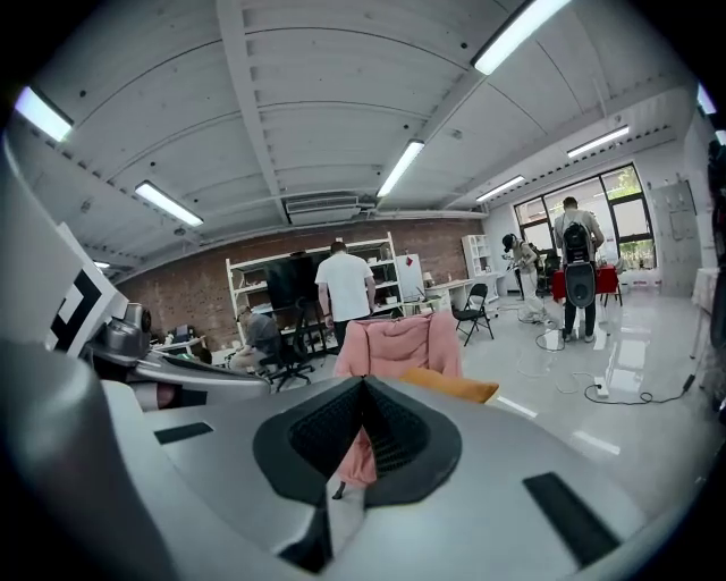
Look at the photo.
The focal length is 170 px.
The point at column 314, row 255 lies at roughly 2.67 m from the camera.
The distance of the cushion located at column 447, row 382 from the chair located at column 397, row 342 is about 0.48 m.
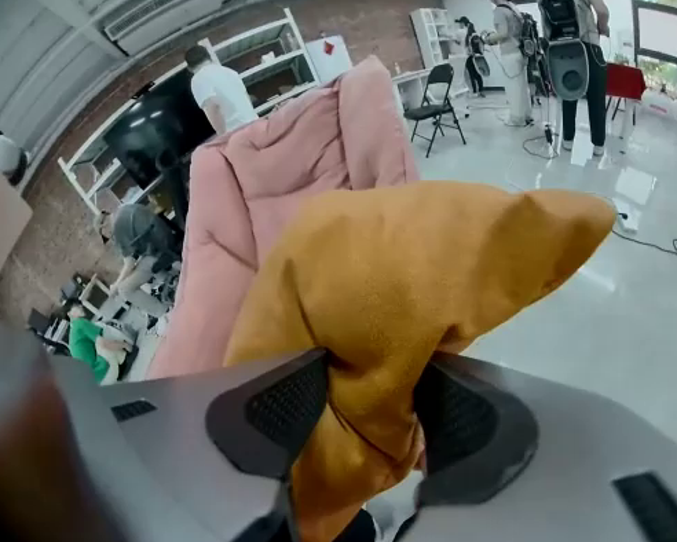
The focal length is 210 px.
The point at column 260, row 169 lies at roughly 0.53 m from the camera.
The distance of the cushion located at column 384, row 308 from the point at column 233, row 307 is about 0.54 m.
